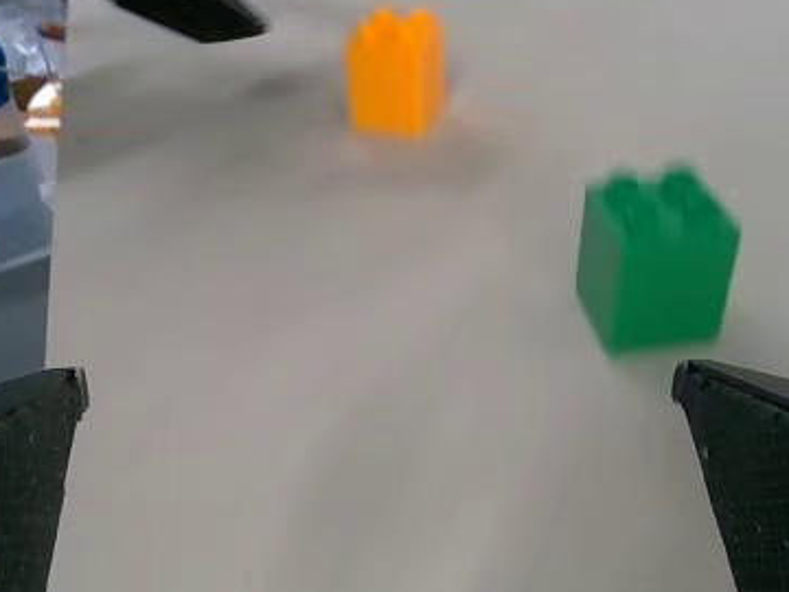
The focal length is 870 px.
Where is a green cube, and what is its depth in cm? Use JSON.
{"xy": [660, 242], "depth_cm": 22.1}
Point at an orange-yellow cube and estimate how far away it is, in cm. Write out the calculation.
Location: (397, 93)
Edge pixels: (397, 16), (397, 137)
Size in pixels = 137 − 16 = 121 px
True size ≈ 4.7 cm
Depth = focal length × true size / size in pixels = 870 × 4.7 / 121 = 33.8 cm
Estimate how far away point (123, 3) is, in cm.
37.4
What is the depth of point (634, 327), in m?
0.238
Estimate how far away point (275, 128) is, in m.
0.373
